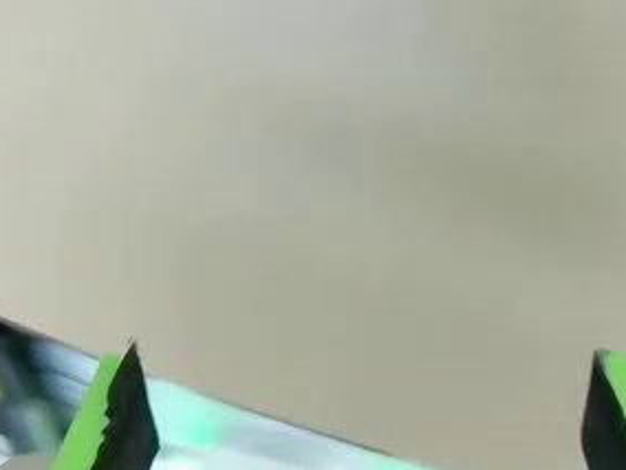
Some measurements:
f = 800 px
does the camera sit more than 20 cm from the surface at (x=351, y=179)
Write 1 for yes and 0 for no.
1
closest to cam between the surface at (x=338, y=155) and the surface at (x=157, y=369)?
The surface at (x=338, y=155)
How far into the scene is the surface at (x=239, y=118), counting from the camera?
34.0 cm
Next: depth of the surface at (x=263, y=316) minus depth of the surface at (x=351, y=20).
6.7 cm
